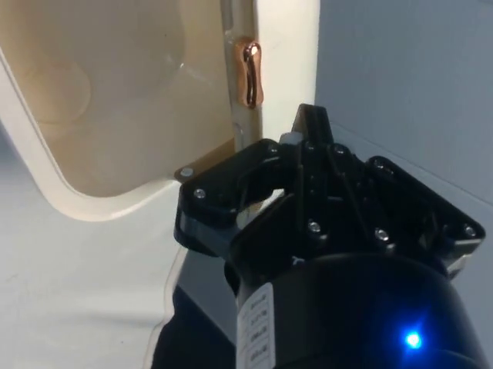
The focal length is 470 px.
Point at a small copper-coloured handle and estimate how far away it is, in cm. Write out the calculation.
Pixel: (247, 48)
Opposite edges: (247, 37), (251, 107)
Apparent size = √((251 − 247)² + (107 − 37)²) = 70 px
Real size ≈ 4.2 cm
Distance = focal length × real size / apparent size = 470 × 4.2 / 70 = 28.2 cm
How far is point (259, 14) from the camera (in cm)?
25.8
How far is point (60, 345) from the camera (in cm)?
67.6
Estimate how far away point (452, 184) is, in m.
1.07
